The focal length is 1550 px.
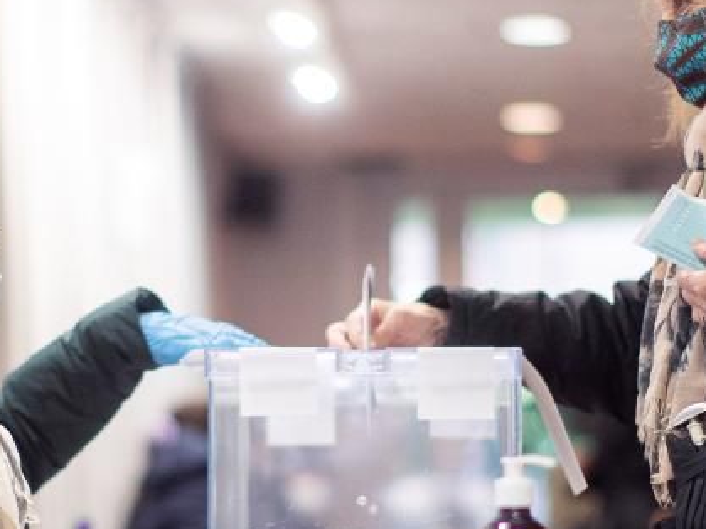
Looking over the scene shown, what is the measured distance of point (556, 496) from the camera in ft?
21.6

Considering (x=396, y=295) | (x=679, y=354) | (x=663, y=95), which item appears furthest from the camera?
(x=396, y=295)

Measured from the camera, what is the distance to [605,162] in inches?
346

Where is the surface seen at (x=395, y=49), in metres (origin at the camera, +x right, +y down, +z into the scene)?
(0.17, -0.85, 6.20)

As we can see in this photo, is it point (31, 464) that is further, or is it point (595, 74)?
point (595, 74)

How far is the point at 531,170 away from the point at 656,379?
7179mm

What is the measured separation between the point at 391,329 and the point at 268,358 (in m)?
0.19

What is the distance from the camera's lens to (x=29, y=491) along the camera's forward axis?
7.02 ft

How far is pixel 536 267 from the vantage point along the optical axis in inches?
352

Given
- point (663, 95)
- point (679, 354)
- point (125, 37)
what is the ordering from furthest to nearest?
point (125, 37) > point (663, 95) > point (679, 354)

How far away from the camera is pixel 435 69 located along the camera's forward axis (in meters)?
6.55

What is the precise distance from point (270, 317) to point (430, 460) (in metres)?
6.59

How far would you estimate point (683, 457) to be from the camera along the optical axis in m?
1.59

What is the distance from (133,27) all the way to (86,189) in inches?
33.7

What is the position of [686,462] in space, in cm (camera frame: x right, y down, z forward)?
(34, 20, 158)

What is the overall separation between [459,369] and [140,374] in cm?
58

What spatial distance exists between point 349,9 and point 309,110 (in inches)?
67.2

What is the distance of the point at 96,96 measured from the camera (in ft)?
16.8

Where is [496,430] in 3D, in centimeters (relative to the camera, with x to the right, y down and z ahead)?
(19, 21, 200)

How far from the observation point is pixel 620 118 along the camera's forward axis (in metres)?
7.43

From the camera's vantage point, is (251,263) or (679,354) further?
(251,263)

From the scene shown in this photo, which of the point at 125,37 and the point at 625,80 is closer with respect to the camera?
the point at 125,37

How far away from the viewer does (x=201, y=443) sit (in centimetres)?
508
